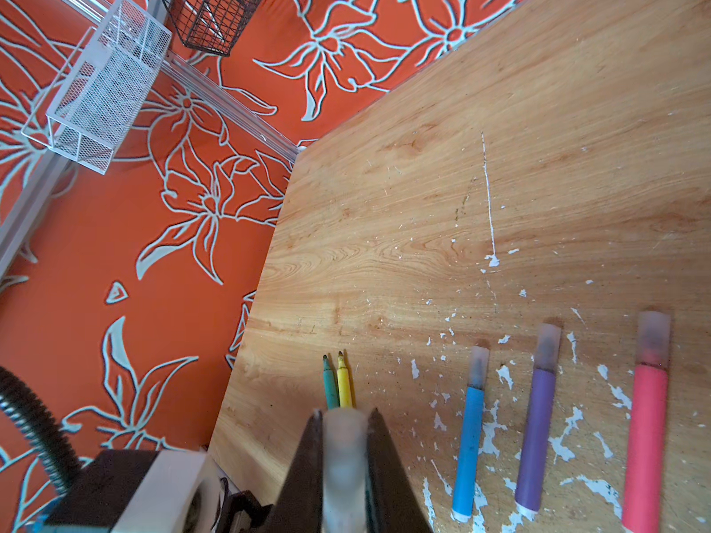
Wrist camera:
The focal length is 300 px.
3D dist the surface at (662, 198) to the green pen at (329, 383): 38 cm
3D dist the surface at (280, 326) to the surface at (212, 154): 44 cm
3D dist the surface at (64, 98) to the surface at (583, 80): 68 cm
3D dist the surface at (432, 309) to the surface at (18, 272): 67 cm
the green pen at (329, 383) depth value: 41 cm
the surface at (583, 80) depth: 31 cm
